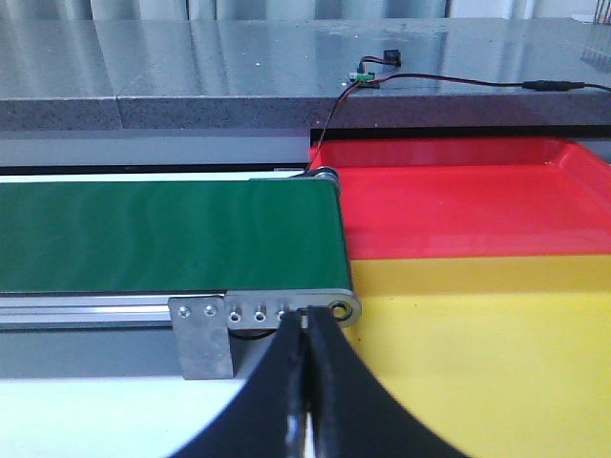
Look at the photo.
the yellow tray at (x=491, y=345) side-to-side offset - Right by 0.128 m.
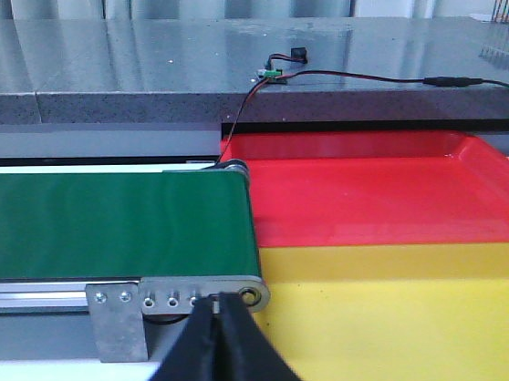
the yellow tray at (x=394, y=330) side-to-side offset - Right by 0.128 m.
